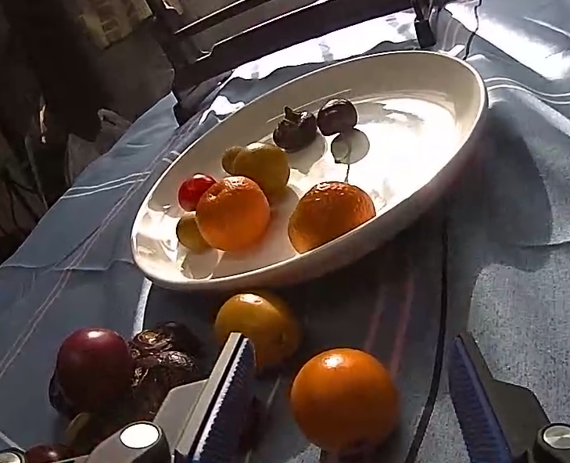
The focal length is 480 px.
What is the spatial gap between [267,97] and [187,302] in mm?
215

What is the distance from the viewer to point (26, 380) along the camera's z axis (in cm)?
31.9

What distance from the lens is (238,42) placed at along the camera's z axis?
2.017 ft

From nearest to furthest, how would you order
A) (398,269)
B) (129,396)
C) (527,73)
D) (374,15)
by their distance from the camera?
(129,396) < (398,269) < (527,73) < (374,15)

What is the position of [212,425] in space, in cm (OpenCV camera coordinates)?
(-1.5, 3.7, 8.8)

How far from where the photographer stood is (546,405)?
0.130 m

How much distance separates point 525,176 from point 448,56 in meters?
0.132

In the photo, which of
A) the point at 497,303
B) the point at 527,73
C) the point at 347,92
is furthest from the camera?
the point at 347,92

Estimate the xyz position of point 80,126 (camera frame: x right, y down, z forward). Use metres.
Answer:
(-0.704, -0.349, 1.515)

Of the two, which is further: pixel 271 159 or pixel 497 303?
pixel 271 159

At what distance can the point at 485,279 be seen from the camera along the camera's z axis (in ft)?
0.598

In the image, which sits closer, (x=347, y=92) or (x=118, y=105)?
(x=347, y=92)

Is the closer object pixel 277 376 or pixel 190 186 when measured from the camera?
pixel 277 376

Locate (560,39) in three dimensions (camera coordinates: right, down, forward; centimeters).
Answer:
(23.1, -16.7, 34.0)

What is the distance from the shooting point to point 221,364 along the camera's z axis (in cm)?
10.7

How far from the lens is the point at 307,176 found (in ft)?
1.096

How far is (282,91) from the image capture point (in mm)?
420

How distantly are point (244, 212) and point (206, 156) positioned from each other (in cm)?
14.5

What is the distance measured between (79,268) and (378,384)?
0.348 m

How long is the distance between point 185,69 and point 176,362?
53.6 centimetres

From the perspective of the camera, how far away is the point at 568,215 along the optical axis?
191 mm

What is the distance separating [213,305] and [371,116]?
7.25 inches

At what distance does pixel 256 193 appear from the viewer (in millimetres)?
283
